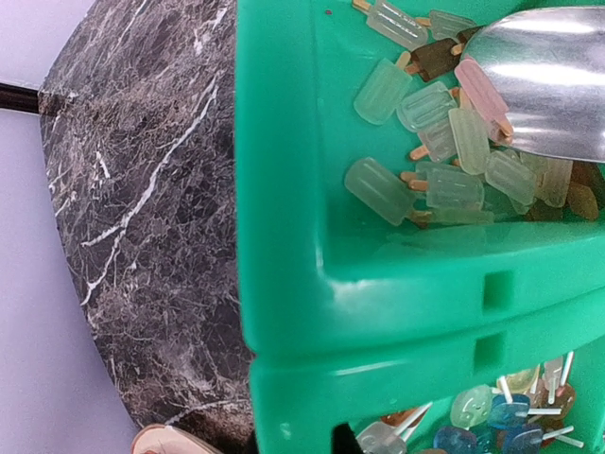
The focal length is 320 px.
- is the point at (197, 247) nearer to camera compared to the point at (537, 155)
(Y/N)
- N.
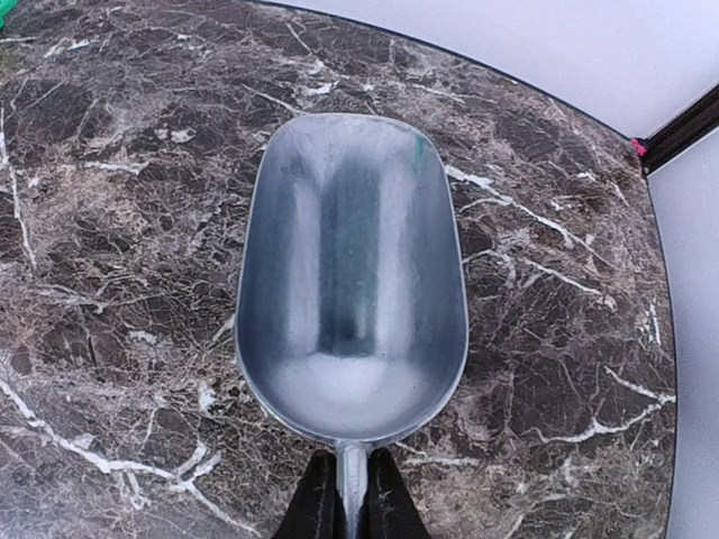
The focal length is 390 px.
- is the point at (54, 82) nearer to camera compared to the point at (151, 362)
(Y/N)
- N.
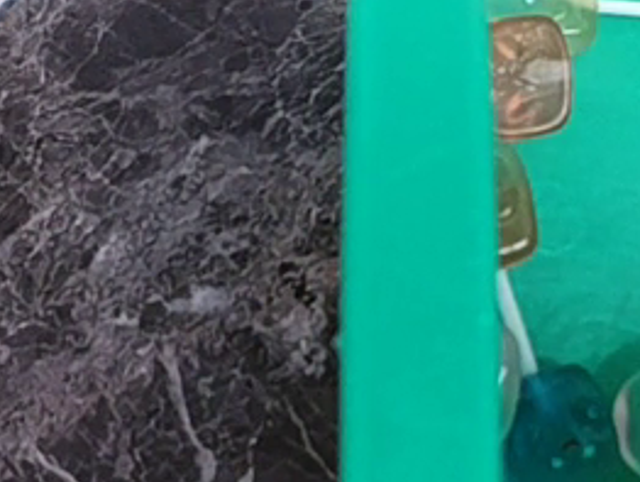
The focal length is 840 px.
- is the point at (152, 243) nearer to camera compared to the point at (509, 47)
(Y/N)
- N.
